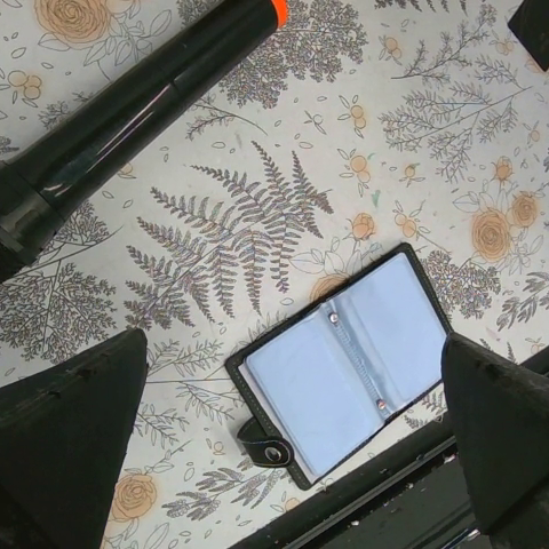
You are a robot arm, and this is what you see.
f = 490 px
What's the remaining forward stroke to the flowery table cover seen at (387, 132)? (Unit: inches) 9.0
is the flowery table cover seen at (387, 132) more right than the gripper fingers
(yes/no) yes
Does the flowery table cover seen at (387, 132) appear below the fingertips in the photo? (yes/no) no
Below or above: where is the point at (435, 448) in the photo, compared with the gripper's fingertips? below
